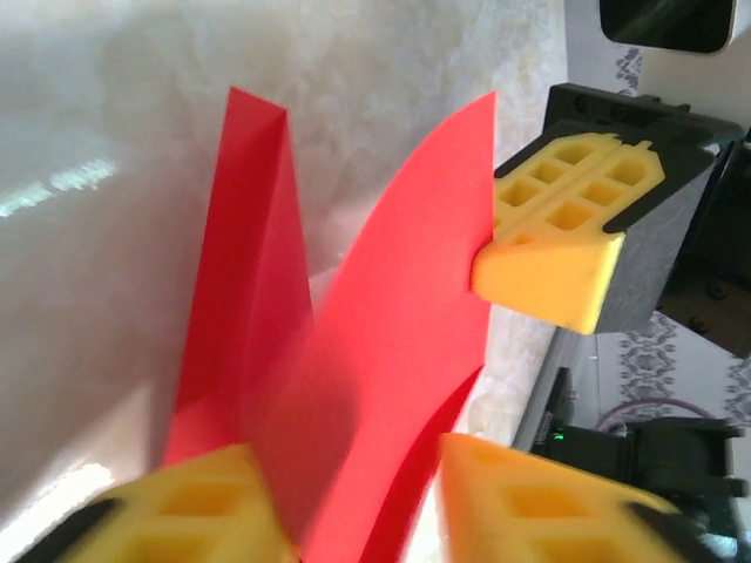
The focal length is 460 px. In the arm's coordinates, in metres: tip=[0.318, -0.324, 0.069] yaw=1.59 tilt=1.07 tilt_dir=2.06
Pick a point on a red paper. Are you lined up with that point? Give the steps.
Red paper: at (251, 302)
Where the gripper would land if lowered vertically: (214, 413)
Offset right in the image ≈ 0.002 m
Offset up in the image ≈ 0.029 m
Image right, in the arm's axes = (cos(yaw), sin(yaw)) = (cos(1.59), sin(1.59)) = (-0.019, 1.000)
Image up, in the arm's axes = (-sin(yaw), cos(yaw)) = (-1.000, -0.019)
Move = offset right × image right + offset up × image up = 0.002 × (-0.019, 1.000) + 0.029 × (-1.000, -0.019) = (-0.029, 0.001) m
Goal = tip + move = (0.318, -0.324) + (-0.029, 0.001) = (0.289, -0.323) m
Length of the move = √((-0.029)² + 0.001²) = 0.029 m
Lined up (within 0.02 m)? 0.029 ≥ 0.02, so no
